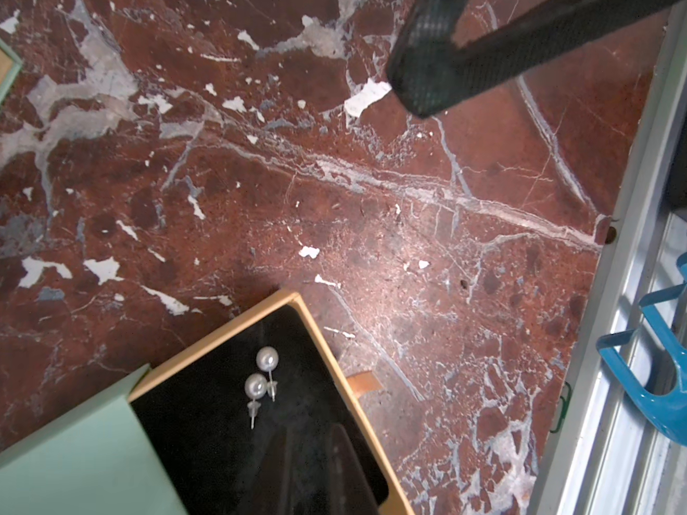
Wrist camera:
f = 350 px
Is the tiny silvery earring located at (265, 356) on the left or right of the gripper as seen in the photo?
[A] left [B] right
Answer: [A]
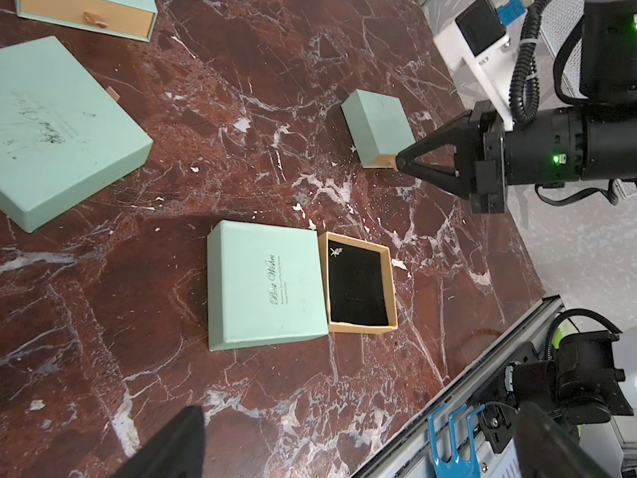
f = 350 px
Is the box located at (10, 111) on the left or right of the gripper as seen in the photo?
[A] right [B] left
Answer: [B]
